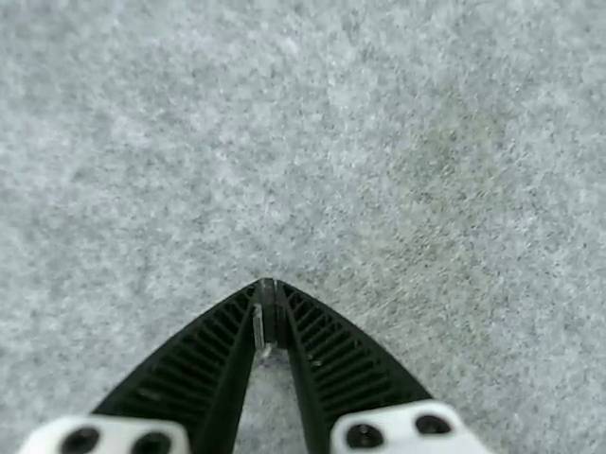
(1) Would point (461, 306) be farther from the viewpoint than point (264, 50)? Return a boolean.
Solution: true
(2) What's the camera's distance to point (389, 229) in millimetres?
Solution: 138 mm
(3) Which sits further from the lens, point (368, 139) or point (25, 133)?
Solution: point (368, 139)
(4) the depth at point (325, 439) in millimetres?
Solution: 76 mm
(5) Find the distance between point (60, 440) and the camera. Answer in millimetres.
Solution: 69 mm
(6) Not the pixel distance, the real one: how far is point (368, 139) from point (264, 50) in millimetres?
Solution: 40 mm
